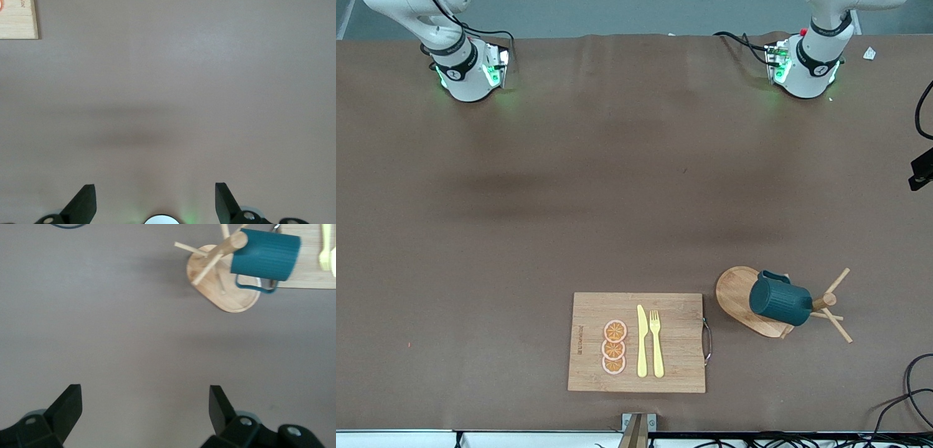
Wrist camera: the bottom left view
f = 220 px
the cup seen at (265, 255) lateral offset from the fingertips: right by 7.1 inches
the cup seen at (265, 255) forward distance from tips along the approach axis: 7.7 inches
